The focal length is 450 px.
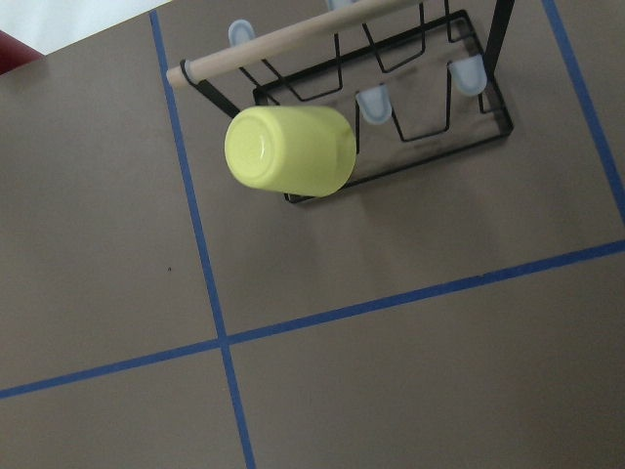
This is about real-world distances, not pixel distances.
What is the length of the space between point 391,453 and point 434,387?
0.076 m

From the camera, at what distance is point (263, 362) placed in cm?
47.0

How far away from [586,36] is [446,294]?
272 mm

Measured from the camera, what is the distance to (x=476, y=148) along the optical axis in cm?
43.4

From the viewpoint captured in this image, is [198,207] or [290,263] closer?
[290,263]

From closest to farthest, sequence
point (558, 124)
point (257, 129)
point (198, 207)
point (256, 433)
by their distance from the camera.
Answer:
point (257, 129) < point (558, 124) < point (256, 433) < point (198, 207)

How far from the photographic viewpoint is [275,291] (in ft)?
1.549

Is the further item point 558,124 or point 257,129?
point 558,124

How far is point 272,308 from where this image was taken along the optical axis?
0.472m

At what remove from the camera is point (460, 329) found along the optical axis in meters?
0.425

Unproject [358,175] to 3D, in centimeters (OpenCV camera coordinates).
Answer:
(4.7, -6.2, 45.8)

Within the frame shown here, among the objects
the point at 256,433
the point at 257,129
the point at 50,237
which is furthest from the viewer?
the point at 50,237

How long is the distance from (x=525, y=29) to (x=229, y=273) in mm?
380

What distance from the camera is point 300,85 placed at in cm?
48.2

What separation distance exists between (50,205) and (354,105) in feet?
1.260

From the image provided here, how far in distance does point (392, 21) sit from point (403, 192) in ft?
0.585

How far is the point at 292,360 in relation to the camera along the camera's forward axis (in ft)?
1.517

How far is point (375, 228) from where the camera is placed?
0.452 m

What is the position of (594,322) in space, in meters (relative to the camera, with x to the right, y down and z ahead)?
(0.248, 0.076, 0.398)

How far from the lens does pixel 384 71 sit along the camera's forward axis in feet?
1.483

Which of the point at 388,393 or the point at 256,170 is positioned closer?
the point at 256,170

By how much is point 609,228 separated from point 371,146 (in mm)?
228

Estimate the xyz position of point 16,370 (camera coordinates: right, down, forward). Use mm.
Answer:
(-358, 162, 545)
